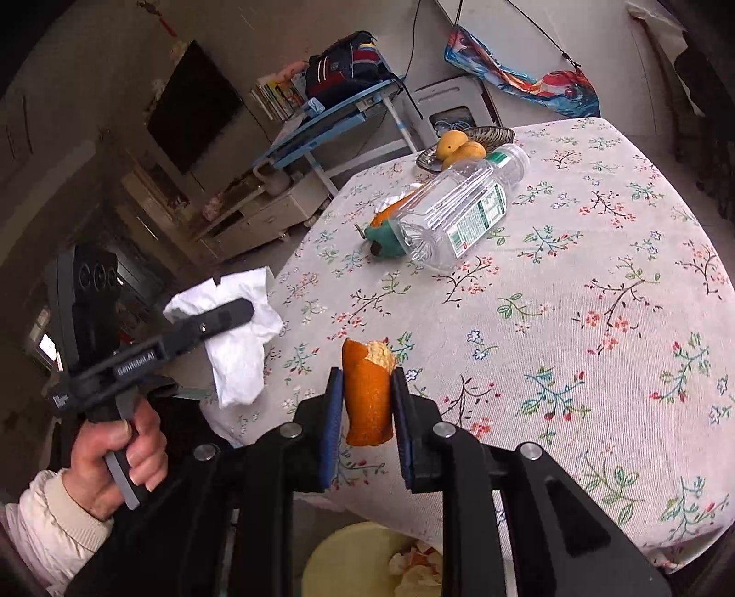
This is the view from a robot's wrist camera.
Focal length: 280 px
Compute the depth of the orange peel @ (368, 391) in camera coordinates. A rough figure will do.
It's about 11 centimeters away.
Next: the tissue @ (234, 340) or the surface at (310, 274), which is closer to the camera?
I'd say the tissue @ (234, 340).
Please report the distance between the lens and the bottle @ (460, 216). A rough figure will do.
Roughly 19 centimeters from the viewpoint.
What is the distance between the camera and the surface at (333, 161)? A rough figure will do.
Estimated at 156 centimeters.
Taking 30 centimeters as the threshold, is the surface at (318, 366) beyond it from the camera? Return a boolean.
false
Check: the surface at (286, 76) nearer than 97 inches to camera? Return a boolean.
true
